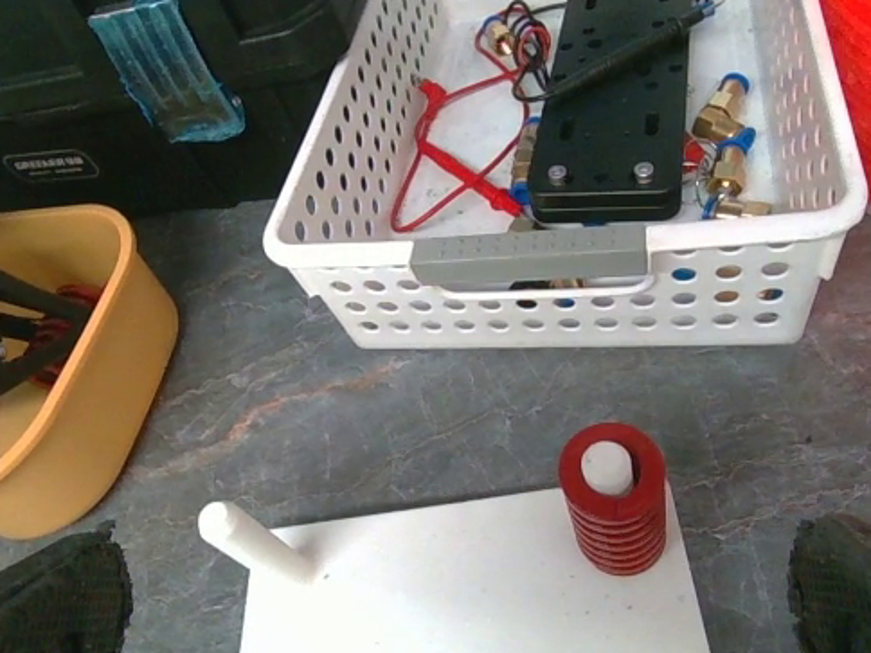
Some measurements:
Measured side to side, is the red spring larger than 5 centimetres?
nope

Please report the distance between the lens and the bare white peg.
22.8 centimetres

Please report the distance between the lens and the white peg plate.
22.6 centimetres

